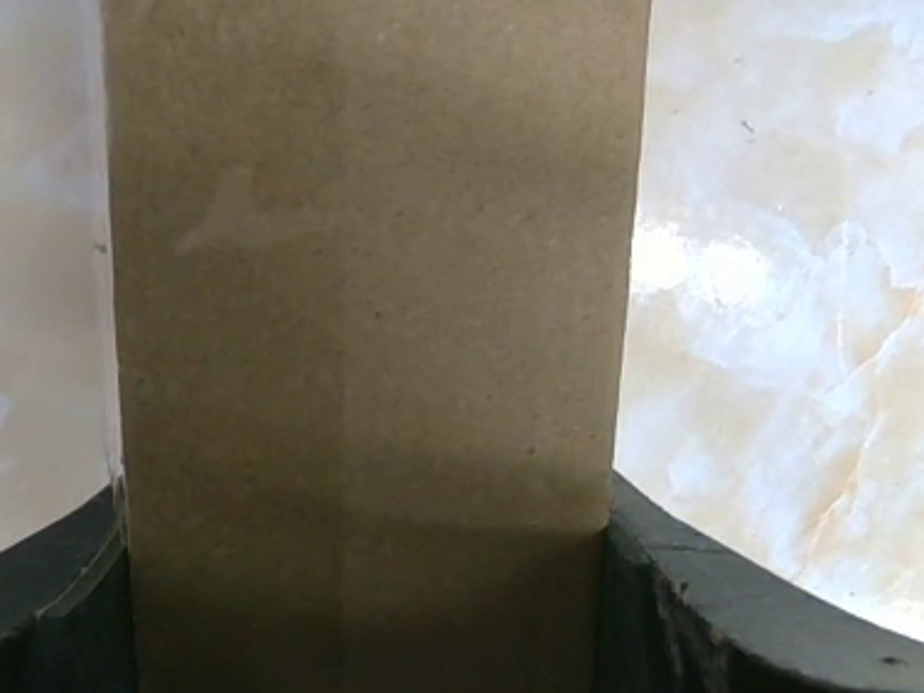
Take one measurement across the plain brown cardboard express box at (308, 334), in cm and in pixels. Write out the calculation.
True size ~ 4.9 cm
Endpoints: (118, 333), (619, 336)
Size in pixels = sqrt((619 - 118)**2 + (336 - 333)**2) = 501 px
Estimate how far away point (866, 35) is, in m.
0.181
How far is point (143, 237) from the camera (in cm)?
9.0
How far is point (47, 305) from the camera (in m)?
0.184
